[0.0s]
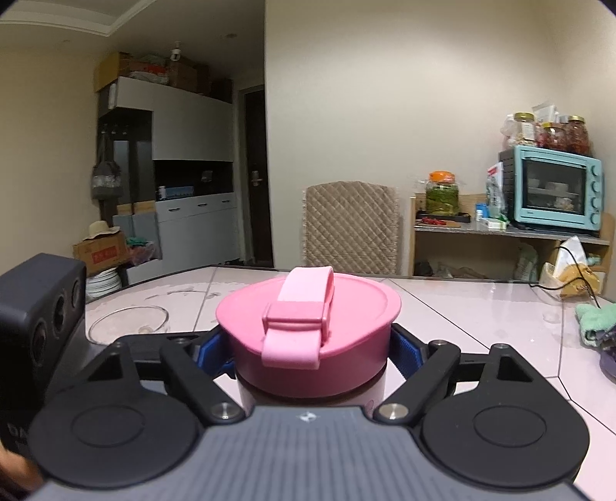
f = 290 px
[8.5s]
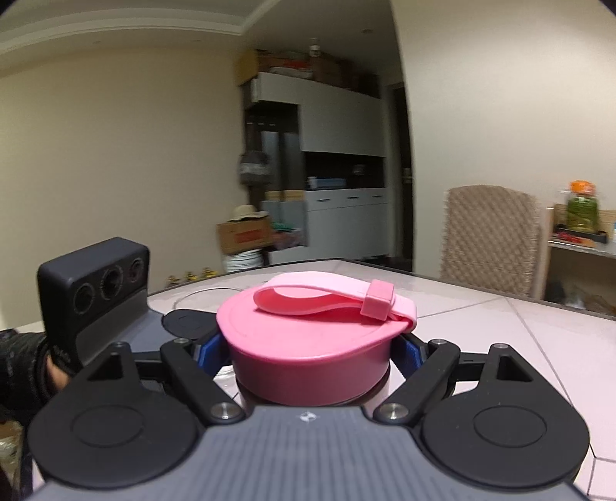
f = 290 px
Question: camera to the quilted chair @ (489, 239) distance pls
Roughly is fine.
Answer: Maybe 947 mm.

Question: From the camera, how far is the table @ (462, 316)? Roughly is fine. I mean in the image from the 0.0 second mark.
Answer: Estimated at 383 mm.

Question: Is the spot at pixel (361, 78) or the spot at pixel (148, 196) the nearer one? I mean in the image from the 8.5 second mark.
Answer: Looks like the spot at pixel (148, 196).

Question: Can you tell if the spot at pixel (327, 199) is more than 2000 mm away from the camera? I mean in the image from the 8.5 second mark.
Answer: Yes

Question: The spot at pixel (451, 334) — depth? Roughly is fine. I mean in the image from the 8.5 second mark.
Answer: The camera is 344 mm from the spot at pixel (451, 334).

